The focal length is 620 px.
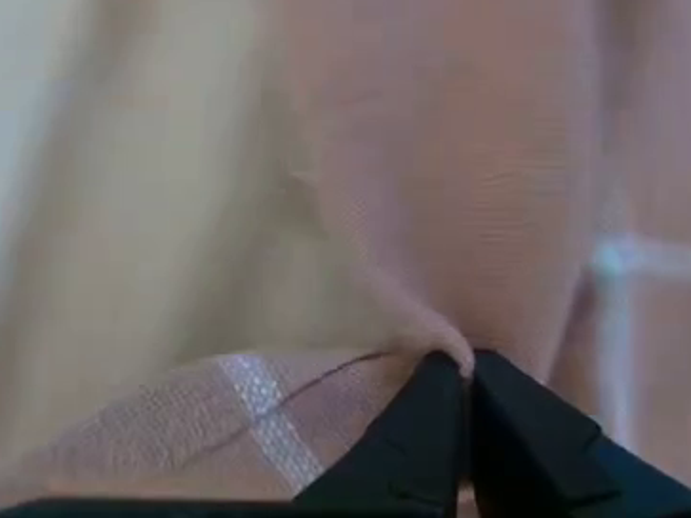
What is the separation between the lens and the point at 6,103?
0.153m

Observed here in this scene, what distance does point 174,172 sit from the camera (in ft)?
0.478

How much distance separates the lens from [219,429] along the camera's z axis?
5.05 inches

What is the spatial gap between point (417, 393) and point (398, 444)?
0.017 metres

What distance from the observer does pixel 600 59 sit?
13.3 cm

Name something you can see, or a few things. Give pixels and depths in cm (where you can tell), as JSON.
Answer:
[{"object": "cloth", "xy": [463, 370], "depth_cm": 9.6}, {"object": "towel", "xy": [438, 341]}, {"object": "striped hem", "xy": [257, 412], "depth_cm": 12.7}]

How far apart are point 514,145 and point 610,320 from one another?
0.043 m

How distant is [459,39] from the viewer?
0.442 feet

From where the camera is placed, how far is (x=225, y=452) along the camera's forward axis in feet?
0.418

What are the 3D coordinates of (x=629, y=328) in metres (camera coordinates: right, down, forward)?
(0.062, 0.015, 0.129)

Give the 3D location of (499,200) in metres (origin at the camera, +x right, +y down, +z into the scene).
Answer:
(0.033, -0.012, 0.128)

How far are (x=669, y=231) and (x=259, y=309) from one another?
0.302ft

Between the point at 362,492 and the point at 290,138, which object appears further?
the point at 290,138

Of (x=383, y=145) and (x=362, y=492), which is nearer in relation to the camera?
(x=362, y=492)

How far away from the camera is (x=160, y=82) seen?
0.148 metres

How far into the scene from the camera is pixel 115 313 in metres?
0.146

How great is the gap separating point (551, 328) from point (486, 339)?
1.5 cm

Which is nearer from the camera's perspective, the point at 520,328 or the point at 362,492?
the point at 362,492
